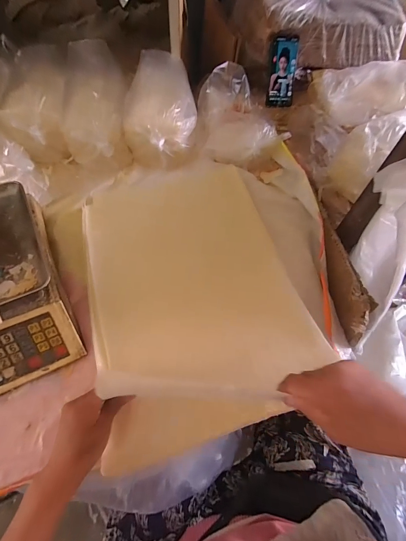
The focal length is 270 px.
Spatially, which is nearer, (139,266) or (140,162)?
(139,266)

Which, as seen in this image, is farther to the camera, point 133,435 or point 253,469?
point 253,469

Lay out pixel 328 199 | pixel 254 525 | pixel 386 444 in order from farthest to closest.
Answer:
pixel 328 199
pixel 254 525
pixel 386 444

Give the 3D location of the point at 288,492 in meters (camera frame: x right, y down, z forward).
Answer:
(0.135, 0.353, 0.423)

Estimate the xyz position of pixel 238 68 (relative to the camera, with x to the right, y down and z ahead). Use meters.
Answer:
(0.097, -0.547, 0.720)

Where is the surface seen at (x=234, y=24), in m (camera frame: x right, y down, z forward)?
(0.095, -0.742, 0.804)

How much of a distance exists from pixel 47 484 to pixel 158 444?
0.427 feet

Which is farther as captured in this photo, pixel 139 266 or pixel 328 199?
pixel 328 199

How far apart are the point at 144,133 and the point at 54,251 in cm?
30.3

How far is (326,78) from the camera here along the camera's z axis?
0.732 meters

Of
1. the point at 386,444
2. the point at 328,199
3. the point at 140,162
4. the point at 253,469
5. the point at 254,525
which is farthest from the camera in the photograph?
the point at 140,162

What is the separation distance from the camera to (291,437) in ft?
1.503

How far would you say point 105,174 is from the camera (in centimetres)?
62.5

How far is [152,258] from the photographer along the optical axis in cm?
51.0

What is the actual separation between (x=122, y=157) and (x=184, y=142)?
14.8 cm

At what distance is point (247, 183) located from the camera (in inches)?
24.17

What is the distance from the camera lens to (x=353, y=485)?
421mm

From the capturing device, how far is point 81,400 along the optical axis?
304 millimetres

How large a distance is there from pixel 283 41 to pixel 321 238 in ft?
1.917

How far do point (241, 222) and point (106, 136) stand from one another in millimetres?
342

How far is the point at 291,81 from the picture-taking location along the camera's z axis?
75.0 centimetres

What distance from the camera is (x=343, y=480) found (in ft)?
1.386

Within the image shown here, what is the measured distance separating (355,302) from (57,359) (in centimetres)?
48.0
